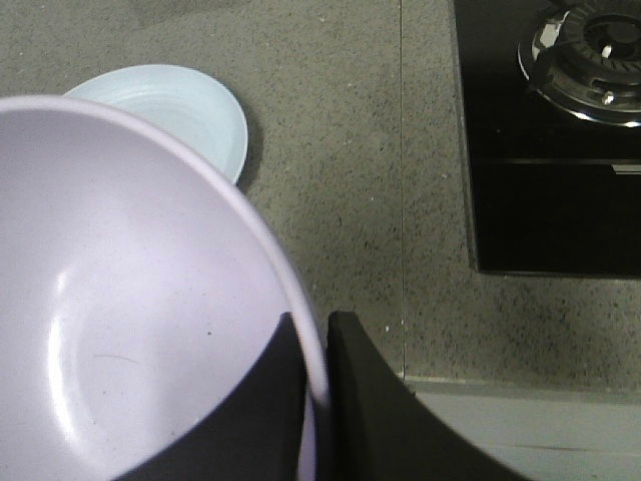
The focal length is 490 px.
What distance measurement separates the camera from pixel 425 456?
0.06 meters

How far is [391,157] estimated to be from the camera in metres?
0.47

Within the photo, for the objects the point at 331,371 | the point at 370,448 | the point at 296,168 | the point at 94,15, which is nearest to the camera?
the point at 370,448

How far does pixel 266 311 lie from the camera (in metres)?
0.14

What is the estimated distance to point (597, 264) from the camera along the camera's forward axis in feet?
1.30

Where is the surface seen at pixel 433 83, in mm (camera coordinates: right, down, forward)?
(115, -144, 514)

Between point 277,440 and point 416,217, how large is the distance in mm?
378

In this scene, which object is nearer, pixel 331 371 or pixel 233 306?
pixel 331 371

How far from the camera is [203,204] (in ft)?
0.45

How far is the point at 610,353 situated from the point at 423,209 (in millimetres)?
176

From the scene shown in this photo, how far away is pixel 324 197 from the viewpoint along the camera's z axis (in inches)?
17.83

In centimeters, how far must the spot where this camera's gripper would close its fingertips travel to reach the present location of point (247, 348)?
3.4

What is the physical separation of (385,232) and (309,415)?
1.088 feet

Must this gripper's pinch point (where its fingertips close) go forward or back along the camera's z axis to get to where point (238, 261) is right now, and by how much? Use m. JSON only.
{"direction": "forward", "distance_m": 0.021}

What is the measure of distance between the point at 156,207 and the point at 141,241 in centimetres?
1.4

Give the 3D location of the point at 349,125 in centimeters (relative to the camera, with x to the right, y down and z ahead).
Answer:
(2.8, -9.7, 49.5)

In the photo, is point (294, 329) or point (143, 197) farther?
point (143, 197)

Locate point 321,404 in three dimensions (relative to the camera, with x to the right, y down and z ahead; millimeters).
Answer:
(0, 35, 95)

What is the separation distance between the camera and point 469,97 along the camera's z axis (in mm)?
495

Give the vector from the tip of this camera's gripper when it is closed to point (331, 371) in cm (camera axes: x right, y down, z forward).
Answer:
(0.2, 0.1, -1.7)

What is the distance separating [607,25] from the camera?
49.6cm

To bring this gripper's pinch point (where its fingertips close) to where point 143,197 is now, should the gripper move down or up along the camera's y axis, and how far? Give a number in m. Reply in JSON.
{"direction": "up", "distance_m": 0.038}

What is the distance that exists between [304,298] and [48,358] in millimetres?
101

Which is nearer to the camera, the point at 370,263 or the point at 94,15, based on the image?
the point at 370,263

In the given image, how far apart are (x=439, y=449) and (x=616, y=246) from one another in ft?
1.33

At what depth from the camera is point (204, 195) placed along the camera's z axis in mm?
134

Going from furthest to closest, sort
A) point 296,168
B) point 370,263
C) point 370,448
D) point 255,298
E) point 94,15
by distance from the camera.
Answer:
point 94,15 > point 296,168 > point 370,263 > point 255,298 > point 370,448
